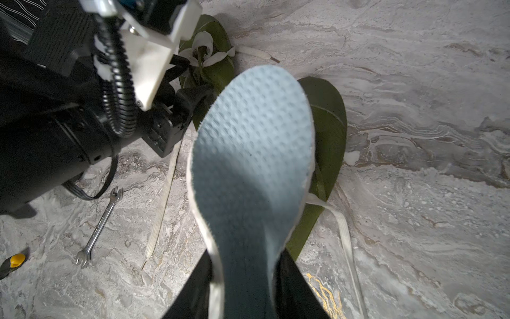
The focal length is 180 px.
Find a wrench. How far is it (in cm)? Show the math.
Pixel: (115, 196)
Opposite edges: (79, 265), (116, 191)
Apparent size = sqrt((116 - 79)**2 + (265 - 191)**2) = 83 px
Real size ~ 14.5 cm
Distance from the camera = focal length * real size / apparent size = 180 * 14.5 / 83 = 31.4 cm
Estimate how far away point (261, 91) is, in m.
0.085
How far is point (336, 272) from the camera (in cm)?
20.4
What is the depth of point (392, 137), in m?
0.215
